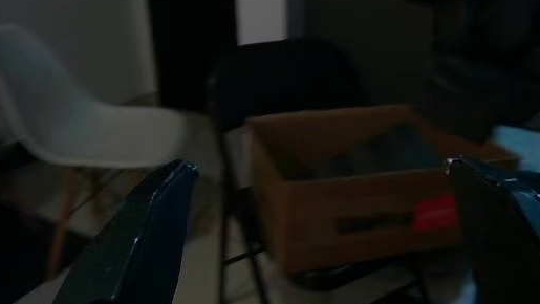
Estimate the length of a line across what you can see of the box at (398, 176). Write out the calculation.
True size ≈ 49.6 cm
Edges: (256, 197), (518, 160)
Size in pixels = sqrt((518 - 256)^2 + (197 - 160)^2) = 265 px
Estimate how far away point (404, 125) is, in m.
0.836
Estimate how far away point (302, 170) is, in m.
0.947
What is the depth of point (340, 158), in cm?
82.3
